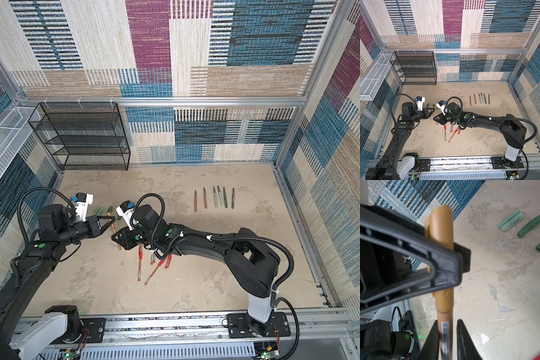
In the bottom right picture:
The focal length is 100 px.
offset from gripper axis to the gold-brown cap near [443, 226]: 0.2 cm left, then 8.2 cm up
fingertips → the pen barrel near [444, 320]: 1.5 cm
